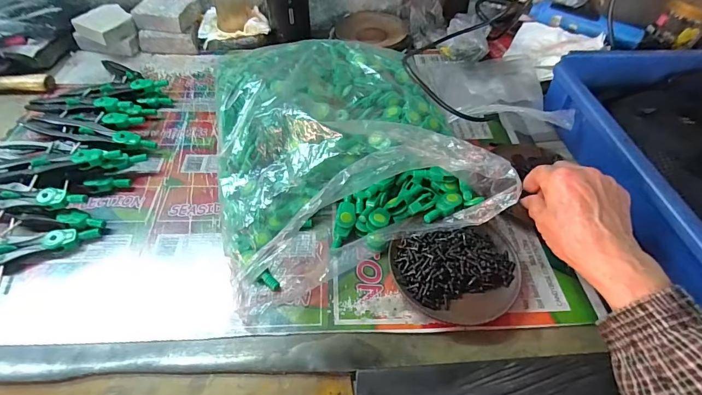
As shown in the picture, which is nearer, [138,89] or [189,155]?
[189,155]

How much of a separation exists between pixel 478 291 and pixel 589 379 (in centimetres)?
9.9

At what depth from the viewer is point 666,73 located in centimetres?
50.0

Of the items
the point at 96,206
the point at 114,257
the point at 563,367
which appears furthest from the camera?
the point at 96,206

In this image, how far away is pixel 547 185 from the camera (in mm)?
323

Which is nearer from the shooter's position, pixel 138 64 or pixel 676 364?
pixel 676 364

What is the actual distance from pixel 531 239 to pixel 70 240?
447 mm

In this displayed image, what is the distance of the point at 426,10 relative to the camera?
0.61 metres

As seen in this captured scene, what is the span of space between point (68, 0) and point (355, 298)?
686 millimetres

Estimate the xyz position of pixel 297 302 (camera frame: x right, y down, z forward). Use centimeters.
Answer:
(-4.6, 9.1, 31.6)

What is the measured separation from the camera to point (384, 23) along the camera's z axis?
2.075 feet

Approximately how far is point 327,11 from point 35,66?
0.46 m

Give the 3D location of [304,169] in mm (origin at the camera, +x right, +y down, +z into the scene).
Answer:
(-42, -25, 331)

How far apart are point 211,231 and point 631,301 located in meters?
0.36

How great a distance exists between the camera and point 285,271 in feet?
1.10

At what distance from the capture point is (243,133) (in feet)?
1.23

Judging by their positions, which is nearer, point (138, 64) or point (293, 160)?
point (293, 160)

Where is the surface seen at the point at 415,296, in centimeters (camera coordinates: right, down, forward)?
(5.5, 8.4, 31.0)

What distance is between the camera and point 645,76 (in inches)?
19.59

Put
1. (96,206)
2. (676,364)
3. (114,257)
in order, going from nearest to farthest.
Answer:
(676,364) < (114,257) < (96,206)

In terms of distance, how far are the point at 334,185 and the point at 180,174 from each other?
208 mm

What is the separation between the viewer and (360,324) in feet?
1.00

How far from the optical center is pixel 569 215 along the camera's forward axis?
0.30 metres
